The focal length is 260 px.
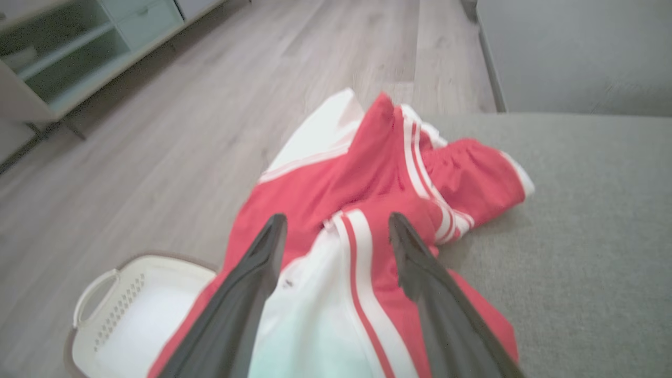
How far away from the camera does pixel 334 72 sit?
1199 mm

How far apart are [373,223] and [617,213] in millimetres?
207

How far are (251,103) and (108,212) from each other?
2.257 ft

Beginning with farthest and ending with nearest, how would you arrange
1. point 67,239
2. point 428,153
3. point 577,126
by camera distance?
1. point 67,239
2. point 577,126
3. point 428,153

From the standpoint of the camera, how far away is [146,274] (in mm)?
559

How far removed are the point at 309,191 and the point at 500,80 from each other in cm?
80.6

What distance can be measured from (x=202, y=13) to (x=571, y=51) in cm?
214.5

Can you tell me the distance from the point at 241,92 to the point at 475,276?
1.317 metres

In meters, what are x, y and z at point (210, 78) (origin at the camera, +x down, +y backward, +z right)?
(-0.669, -1.390, -0.689)

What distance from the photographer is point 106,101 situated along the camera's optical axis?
1.441 meters

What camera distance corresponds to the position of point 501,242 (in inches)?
7.63

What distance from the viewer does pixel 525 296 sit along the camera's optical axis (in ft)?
0.552

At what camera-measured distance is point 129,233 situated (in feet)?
2.580

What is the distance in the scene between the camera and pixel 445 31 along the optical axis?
1.303 meters

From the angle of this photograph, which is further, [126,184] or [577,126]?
[126,184]

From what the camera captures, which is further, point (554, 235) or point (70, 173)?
point (70, 173)

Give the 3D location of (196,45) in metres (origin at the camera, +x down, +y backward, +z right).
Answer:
(-1.086, -1.762, -0.981)

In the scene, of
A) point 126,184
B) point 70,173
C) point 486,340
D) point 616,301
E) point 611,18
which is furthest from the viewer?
point 70,173

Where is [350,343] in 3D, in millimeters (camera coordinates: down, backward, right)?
(65, -116, 7)

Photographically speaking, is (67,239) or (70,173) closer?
(67,239)

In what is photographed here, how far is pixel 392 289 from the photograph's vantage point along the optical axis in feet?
0.437

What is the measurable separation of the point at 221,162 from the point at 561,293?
96.7 centimetres

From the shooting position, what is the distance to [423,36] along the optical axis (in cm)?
129.7
